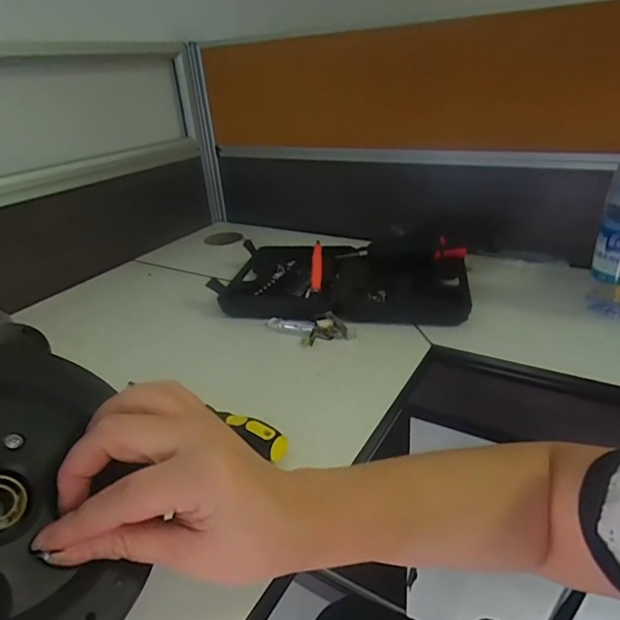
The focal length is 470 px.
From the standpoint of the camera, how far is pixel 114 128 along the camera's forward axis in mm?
1083

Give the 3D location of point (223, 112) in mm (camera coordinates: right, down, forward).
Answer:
(-170, -389, 930)

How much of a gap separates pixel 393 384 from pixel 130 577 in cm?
34.5

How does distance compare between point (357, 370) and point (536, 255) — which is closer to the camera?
point (357, 370)

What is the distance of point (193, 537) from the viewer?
0.208 meters

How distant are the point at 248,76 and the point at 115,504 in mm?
774

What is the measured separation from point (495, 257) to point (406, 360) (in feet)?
1.023

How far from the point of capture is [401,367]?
1.749ft

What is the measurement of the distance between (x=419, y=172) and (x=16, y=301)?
2.191 feet

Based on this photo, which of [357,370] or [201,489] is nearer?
[201,489]

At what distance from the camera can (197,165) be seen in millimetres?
1003

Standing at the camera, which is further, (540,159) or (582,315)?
(540,159)

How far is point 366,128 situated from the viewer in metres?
0.739

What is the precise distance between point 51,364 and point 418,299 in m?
0.484

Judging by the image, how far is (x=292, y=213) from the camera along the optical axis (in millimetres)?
1024

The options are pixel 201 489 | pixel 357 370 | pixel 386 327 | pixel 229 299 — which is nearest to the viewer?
pixel 201 489

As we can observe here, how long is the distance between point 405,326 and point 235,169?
1.914 feet

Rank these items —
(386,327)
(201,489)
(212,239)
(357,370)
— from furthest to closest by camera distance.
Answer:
(212,239) > (386,327) > (357,370) > (201,489)

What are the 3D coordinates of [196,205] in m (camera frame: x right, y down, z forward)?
(-0.250, -0.229, 1.038)

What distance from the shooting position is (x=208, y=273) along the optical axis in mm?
826

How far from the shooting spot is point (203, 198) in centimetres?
104.0

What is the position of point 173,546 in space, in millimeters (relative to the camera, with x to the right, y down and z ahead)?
(-60, 105, 209)

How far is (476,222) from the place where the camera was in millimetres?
734
